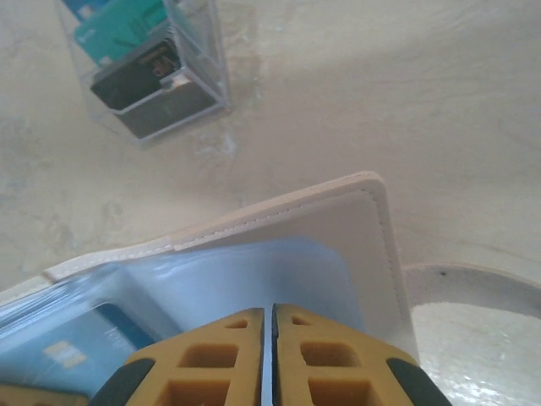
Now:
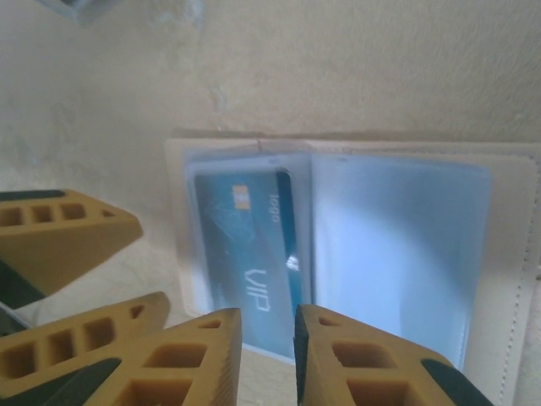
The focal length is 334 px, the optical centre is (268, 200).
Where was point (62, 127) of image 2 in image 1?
[110, 217]
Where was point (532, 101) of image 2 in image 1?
[417, 204]
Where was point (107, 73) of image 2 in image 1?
[158, 180]
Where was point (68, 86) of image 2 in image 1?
[122, 188]
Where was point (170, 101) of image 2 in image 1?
[206, 200]
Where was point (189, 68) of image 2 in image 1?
[223, 180]
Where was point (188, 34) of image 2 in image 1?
[223, 160]
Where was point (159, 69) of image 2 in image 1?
[200, 180]
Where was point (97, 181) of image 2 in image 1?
hidden
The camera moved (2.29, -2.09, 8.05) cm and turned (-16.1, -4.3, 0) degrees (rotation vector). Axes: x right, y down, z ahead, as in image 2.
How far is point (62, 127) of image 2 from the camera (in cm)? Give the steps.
In image 1: (110, 217)
Lens distortion: small
With the camera's turn undone = (110, 217) rotated by (16.1, 4.3, 0) degrees = (136, 123)
Disparity in x = 136 - 62 = 74 px
Pixels from centre = 136 - 268 = -132 px
Depth = (focal length * move right - pixels from centre * move ahead) / disparity = (334 * 2.29 - (-132) * 8.05) / 74 = (764.86 - (-1062.6)) / 74 = 1827.46 / 74 = 24.7 cm
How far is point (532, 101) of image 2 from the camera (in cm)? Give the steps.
In image 1: (417, 204)
Lens distortion: small
With the camera's turn undone = (417, 204) rotated by (16.1, 4.3, 0) degrees = (455, 106)
Disparity in x = 455 - 532 = -77 px
Pixels from centre = 455 - 268 = 187 px
Depth = (focal length * move right - pixels from centre * move ahead) / disparity = (334 * 2.29 - 187 * 8.05) / (-77) = (764.86 - 1505.35) / (-77) = -740.49 / (-77) = 9.6 cm
